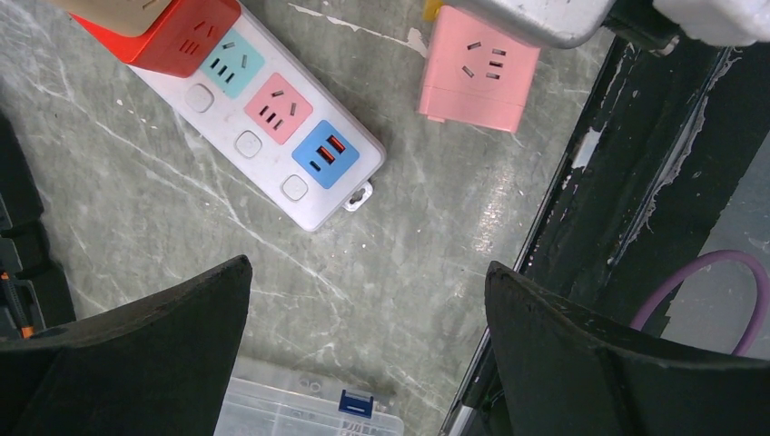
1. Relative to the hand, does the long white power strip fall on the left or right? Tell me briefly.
Pretty sure it's left.
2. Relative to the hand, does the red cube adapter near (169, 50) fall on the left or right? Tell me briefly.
Pretty sure it's left.
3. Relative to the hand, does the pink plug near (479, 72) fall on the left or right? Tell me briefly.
Pretty sure it's right.
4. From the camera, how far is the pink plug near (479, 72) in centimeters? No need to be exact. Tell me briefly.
The depth is 22 centimetres.
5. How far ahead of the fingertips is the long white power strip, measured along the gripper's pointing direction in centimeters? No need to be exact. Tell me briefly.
Roughly 14 centimetres ahead of the tips.
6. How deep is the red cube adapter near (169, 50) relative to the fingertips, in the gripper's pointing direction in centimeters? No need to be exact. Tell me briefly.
Approx. 12 centimetres.
